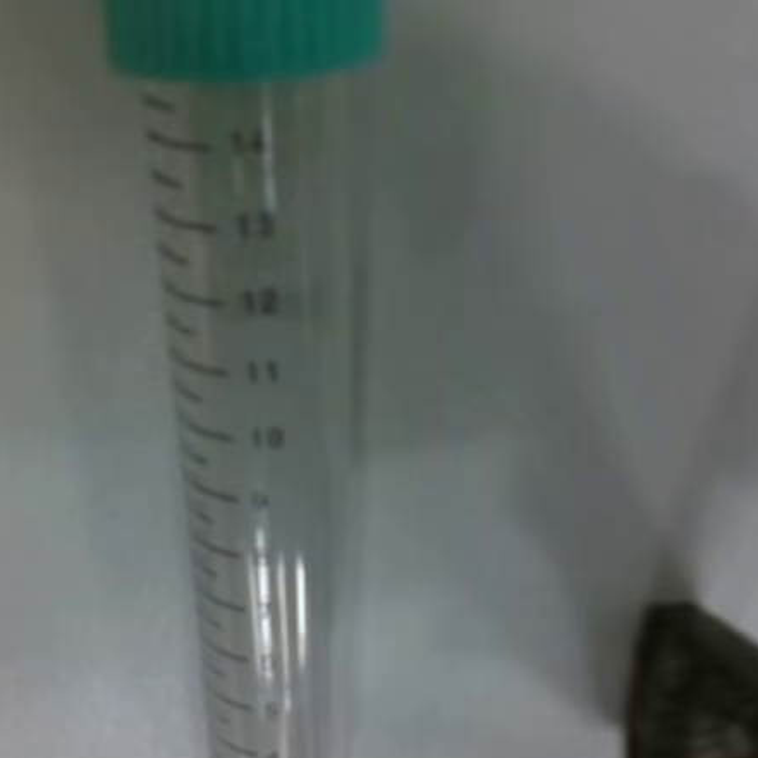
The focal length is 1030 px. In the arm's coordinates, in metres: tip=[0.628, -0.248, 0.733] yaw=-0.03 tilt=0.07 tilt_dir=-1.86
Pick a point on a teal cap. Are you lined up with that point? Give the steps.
Teal cap: pixel (244, 35)
Going straight down, the gripper lands at: (280, 685)
Offset right in the picture ≈ -0.003 m
Offset up in the picture ≈ 0.072 m
Picture right, in the arm's axes = (cos(yaw), sin(yaw)) = (cos(-0.03), sin(-0.03)) = (1.000, -0.030)
Picture up, in the arm's axes = (-sin(yaw), cos(yaw)) = (0.030, 1.000)
Move = offset right × picture right + offset up × picture up = -0.003 × (1.000, -0.030) + 0.072 × (0.030, 1.000) = (-0.001, 0.072) m
New position = tip + move = (0.628, -0.248) + (-0.001, 0.072) = (0.627, -0.176) m
Distance to move = √((-0.001)² + 0.072²) = 0.072 m
Lined up (within 0.02 m)? 0.072 ≥ 0.02, so no
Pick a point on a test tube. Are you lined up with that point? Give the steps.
Test tube: pixel (244, 483)
Going straight down, the gripper lands at: (280, 685)
Offset right in the picture ≈ -0.004 m
Offset up in the picture ≈ 0.030 m
Picture right, in the arm's axes = (cos(yaw), sin(yaw)) = (cos(-0.03), sin(-0.03)) = (1.000, -0.030)
Picture up, in the arm's axes = (-sin(yaw), cos(yaw)) = (0.030, 1.000)
Move = offset right × picture right + offset up × picture up = -0.004 × (1.000, -0.030) + 0.030 × (0.030, 1.000) = (-0.003, 0.030) m
New position = tip + move = (0.628, -0.248) + (-0.003, 0.030) = (0.625, -0.218) m
Distance to move = √((-0.003)² + 0.030²) = 0.030 m
Lined up (within 0.02 m)? 0.030 ≥ 0.02, so no
